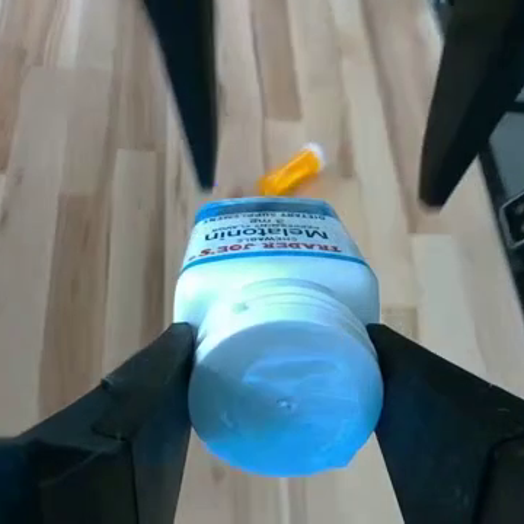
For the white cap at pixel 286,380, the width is 36 millimetres.
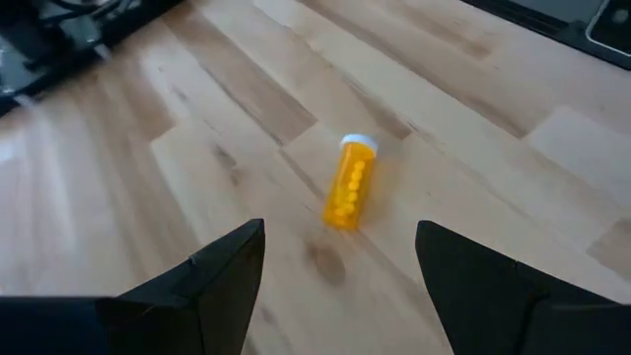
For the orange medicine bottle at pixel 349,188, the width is 24 millimetres.
